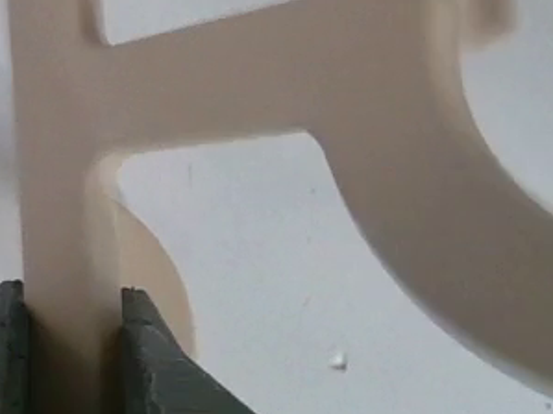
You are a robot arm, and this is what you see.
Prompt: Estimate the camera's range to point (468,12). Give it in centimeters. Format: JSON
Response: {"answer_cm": 24}

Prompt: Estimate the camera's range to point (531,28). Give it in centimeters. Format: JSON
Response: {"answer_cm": 25}

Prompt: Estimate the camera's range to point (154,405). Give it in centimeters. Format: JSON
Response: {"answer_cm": 9}

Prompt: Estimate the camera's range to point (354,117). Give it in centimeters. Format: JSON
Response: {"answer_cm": 10}

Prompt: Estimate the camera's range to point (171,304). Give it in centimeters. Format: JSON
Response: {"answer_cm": 20}

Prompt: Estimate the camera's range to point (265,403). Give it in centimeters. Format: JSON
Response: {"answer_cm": 21}

